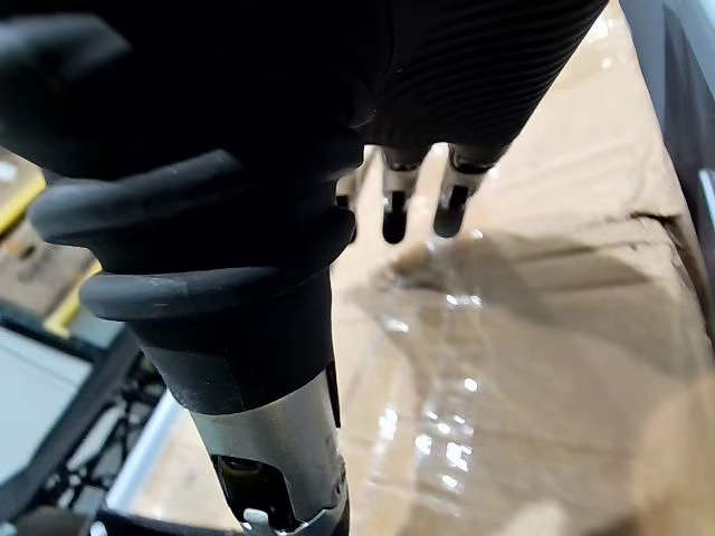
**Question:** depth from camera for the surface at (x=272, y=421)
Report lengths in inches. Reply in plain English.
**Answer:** The surface at (x=272, y=421) sits 3.2 in from the camera.

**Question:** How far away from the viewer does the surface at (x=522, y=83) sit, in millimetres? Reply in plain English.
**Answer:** Looking through the camera, the surface at (x=522, y=83) is about 75 mm away.

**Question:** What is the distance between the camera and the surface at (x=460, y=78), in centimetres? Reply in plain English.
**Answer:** The surface at (x=460, y=78) is at a depth of 7.0 cm.

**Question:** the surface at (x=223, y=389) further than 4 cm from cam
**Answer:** Yes

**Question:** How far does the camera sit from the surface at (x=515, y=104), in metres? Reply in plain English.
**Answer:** The surface at (x=515, y=104) appears at a camera distance of 0.082 m.

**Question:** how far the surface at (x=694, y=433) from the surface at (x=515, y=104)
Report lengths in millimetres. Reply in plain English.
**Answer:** The surface at (x=694, y=433) and the surface at (x=515, y=104) sit about 119 mm from each other.

